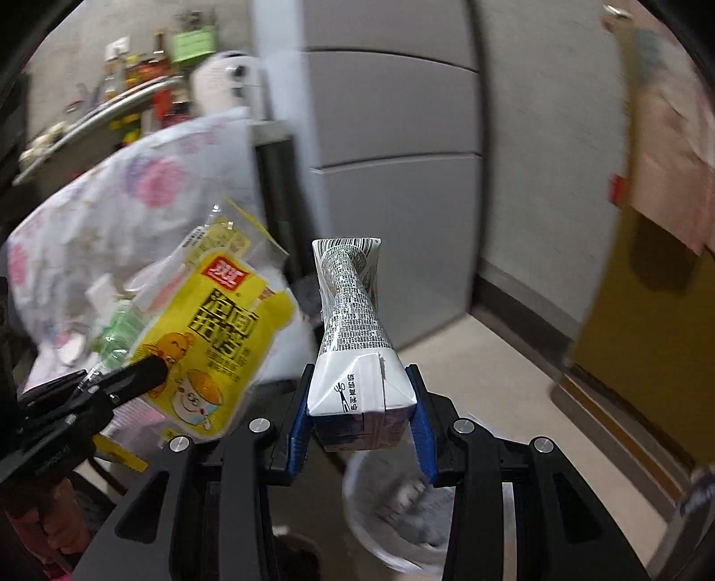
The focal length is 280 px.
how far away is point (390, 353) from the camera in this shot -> about 10.3 centimeters
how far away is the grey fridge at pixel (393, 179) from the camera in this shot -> about 59.0 centimeters
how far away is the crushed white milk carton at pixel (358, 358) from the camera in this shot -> about 10.0 centimeters
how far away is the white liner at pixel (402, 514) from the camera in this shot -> about 39.3 centimeters
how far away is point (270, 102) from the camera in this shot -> about 65.4 centimeters
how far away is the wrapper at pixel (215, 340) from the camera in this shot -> about 15.8 centimeters
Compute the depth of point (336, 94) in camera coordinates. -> about 43.1 centimeters
